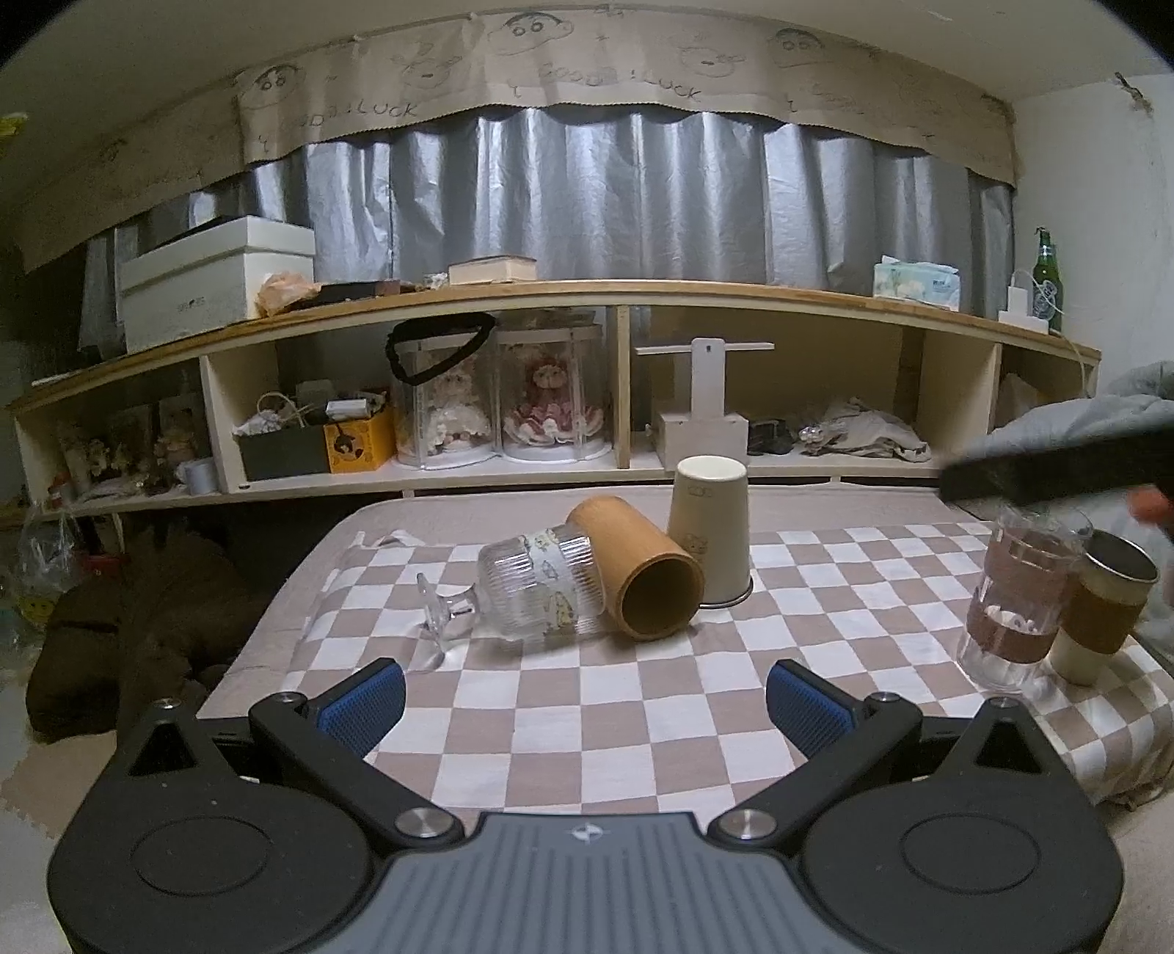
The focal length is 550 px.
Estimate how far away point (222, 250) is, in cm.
64.3
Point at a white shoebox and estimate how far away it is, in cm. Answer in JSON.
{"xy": [197, 282], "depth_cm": 66.3}
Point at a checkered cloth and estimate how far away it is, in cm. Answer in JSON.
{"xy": [609, 723], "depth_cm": 31.8}
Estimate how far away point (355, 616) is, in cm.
41.9
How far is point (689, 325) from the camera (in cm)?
98.3
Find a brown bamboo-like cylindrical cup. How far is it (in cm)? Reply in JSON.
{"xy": [646, 607], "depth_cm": 40.6}
